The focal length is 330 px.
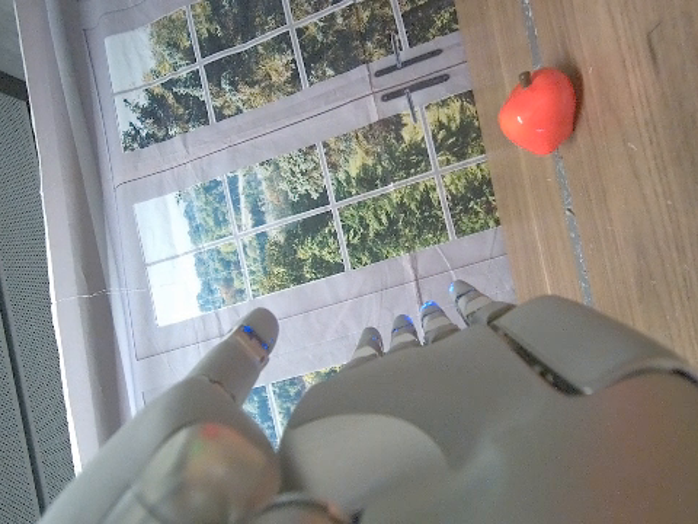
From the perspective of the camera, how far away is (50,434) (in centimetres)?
121.0

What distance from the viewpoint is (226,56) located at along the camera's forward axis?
67.9 cm

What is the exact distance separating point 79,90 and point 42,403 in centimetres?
101.0

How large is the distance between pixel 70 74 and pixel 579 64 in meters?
0.926

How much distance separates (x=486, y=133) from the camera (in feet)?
1.718

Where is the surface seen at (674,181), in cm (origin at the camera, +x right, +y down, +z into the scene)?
(18.0, -4.1, 16.2)

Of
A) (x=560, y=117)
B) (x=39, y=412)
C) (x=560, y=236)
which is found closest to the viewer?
(x=560, y=117)

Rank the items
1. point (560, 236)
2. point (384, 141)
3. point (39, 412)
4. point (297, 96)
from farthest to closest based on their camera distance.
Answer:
1. point (39, 412)
2. point (297, 96)
3. point (384, 141)
4. point (560, 236)

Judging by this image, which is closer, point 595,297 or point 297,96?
point 595,297

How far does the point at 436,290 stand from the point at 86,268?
682 mm

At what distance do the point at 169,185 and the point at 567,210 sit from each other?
2.276ft

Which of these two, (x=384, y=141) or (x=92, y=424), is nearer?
(x=384, y=141)

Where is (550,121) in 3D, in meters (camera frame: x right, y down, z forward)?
(0.161, -0.103, 0.244)

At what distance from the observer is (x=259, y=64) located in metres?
0.660

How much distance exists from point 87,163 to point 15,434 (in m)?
0.941

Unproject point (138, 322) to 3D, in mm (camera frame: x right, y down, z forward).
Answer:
(-405, 110, 688)

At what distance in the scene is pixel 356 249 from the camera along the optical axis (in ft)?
1.965

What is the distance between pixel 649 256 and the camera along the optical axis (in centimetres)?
19.1

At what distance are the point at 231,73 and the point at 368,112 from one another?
11.23 inches

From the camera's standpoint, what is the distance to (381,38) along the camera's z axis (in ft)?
1.969

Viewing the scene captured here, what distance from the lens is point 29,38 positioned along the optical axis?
0.758 meters

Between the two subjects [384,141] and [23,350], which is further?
[23,350]

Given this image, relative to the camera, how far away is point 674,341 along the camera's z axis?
7.17 inches
